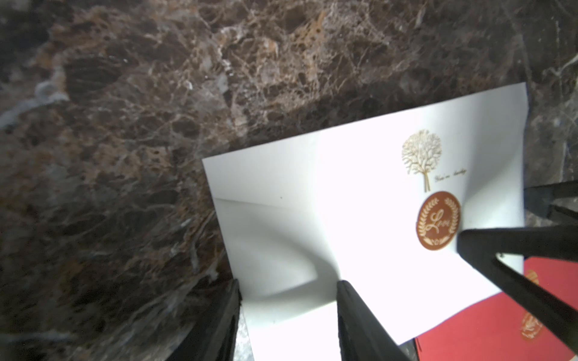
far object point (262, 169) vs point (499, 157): point (499, 157)
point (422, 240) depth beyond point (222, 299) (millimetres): 38
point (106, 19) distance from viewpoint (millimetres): 76
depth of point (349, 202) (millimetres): 105
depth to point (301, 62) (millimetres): 98
